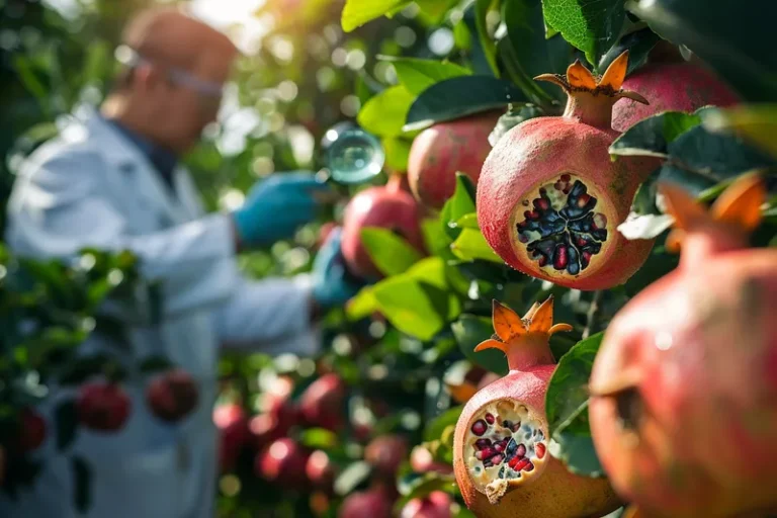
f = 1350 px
Input: Planning a pinch grasp on the pink pomegranate at (567,188): how wide is it? Tell me briefly.
Output: Something like 7.9cm.
Input: How far does the pink pomegranate at (567,188) extend at its longest? Tell me briefly.
Output: It comes to about 11.3cm.
